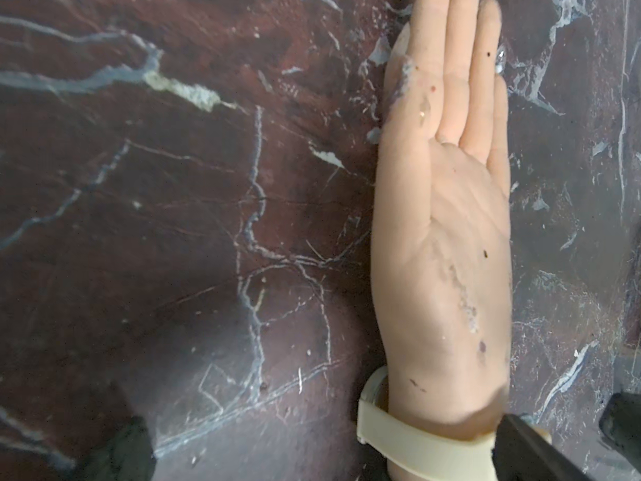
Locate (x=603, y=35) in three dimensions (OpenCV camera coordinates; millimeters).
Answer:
(230, -156, 280)

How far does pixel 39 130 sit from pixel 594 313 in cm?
41.0

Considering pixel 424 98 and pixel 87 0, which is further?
pixel 424 98

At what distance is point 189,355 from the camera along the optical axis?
10.8cm

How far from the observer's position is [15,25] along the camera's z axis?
0.08m

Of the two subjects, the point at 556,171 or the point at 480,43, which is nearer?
the point at 480,43

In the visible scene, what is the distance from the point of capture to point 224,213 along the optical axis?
110 millimetres

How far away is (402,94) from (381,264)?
2.19 inches

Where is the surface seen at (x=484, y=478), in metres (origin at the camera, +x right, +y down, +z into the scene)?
(0.054, 0.074, 0.118)

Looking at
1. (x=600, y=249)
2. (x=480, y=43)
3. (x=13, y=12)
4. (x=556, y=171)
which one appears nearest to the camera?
(x=13, y=12)

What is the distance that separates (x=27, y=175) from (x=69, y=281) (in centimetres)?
2.6

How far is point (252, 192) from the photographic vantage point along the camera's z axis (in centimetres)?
11.6

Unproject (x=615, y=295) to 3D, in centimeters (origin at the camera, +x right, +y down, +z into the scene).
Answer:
(29.9, 5.2, 35.6)

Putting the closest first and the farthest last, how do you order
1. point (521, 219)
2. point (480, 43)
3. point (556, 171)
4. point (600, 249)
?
1. point (480, 43)
2. point (521, 219)
3. point (556, 171)
4. point (600, 249)

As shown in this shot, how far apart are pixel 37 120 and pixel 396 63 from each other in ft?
0.38

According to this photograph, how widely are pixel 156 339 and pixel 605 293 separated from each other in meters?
0.40

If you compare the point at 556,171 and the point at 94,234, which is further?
the point at 556,171

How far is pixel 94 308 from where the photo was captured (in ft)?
0.30

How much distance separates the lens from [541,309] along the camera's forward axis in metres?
0.26

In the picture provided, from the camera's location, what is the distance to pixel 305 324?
133 mm

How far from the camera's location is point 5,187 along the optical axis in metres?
0.08

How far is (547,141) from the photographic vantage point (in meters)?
0.24

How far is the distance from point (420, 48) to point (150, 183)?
102 millimetres
